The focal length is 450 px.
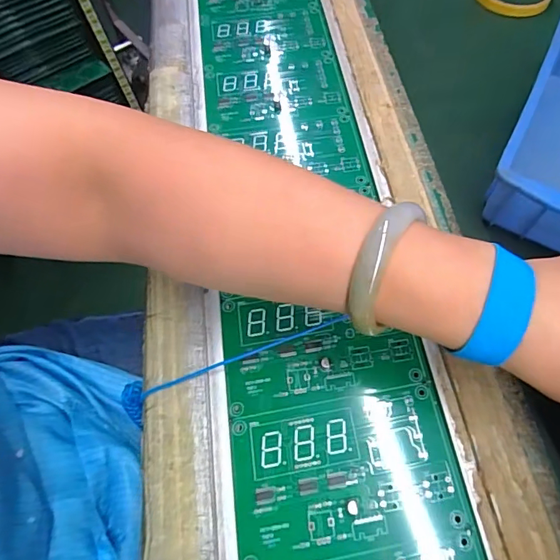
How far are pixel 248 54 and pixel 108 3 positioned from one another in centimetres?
116.1

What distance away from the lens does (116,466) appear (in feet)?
1.238

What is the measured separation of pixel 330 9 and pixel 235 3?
10.3 cm

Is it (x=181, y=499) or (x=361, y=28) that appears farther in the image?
(x=361, y=28)

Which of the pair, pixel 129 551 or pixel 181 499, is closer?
pixel 181 499

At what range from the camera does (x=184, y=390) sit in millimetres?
277

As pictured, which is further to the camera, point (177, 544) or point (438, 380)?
point (438, 380)

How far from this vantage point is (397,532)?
0.248 m

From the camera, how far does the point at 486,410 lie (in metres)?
0.257

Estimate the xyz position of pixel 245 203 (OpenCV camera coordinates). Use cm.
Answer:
(-1.5, -3.7, 20.8)

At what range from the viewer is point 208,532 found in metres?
0.248

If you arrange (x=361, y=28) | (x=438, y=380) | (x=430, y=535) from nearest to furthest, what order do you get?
1. (x=430, y=535)
2. (x=438, y=380)
3. (x=361, y=28)

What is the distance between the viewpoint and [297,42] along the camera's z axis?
0.410m

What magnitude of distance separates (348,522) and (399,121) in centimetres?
28.2

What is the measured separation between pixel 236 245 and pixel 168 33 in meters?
0.309

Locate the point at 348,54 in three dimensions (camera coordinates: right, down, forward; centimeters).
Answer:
(6.6, -21.4, 39.4)

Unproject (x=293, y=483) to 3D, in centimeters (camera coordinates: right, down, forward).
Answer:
(1.0, 11.0, 26.2)

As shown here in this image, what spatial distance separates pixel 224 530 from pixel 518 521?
15.2 centimetres

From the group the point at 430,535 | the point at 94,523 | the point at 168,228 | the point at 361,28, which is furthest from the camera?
the point at 361,28

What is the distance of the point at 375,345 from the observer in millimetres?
288

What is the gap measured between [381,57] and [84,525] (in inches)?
17.08

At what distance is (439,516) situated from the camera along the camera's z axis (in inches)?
9.80

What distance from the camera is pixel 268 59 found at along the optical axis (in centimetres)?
40.7
